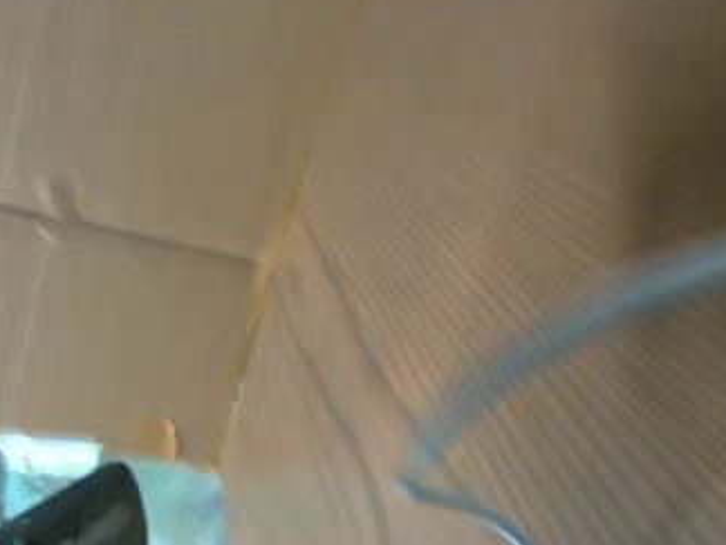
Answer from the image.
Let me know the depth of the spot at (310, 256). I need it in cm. Around 53.7 cm.
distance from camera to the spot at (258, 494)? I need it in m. Around 0.532 m.
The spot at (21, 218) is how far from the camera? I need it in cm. Around 60.5 cm.
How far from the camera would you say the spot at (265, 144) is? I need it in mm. Around 620 mm.
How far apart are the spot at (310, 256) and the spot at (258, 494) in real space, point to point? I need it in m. Around 0.173 m.
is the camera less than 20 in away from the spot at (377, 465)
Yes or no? Yes.
